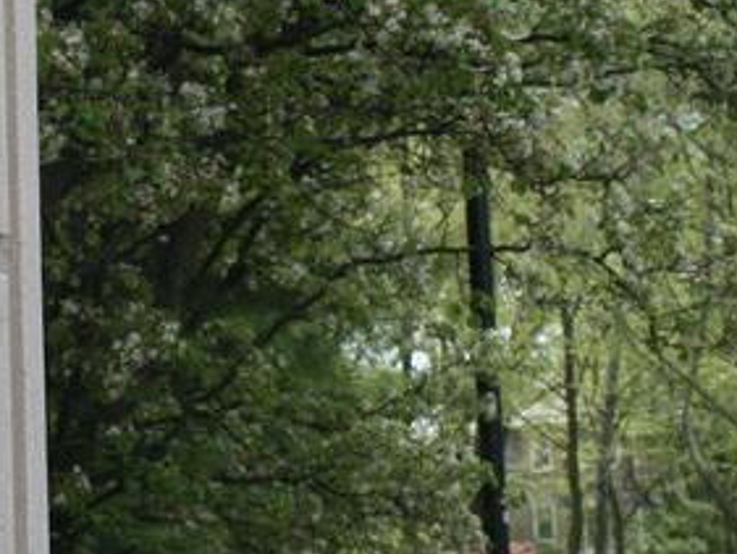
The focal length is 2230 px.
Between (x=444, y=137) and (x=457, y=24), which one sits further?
(x=444, y=137)

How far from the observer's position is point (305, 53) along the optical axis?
1049 cm

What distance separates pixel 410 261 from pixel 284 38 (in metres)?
3.34

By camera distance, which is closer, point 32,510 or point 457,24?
point 32,510

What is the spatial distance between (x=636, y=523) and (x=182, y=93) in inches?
1428

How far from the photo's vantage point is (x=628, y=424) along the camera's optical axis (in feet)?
119

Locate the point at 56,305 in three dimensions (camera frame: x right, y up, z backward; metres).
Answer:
(-1.59, -0.15, -11.31)

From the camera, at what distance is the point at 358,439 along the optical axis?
12.4m

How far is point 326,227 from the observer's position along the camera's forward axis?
13.0m

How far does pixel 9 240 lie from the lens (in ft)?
18.6

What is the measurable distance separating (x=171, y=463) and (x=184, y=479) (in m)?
0.13

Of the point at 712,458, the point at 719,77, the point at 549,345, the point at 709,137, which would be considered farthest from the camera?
the point at 712,458

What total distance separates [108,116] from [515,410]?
20.4 meters

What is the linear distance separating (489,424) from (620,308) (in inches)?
44.2

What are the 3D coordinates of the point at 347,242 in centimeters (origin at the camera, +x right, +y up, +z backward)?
(-12, 20, -1314)

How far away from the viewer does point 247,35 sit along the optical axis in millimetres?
10302

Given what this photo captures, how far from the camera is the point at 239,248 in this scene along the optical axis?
12831 millimetres

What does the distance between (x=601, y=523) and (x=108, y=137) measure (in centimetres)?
2948

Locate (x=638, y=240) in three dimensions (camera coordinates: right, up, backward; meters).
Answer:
(1.49, 0.21, -12.45)

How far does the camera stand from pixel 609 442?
34.9 metres

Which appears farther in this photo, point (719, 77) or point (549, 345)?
point (549, 345)

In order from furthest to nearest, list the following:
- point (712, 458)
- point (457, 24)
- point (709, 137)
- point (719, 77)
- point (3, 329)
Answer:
point (712, 458) > point (709, 137) > point (719, 77) > point (457, 24) > point (3, 329)

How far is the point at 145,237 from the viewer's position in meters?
11.8
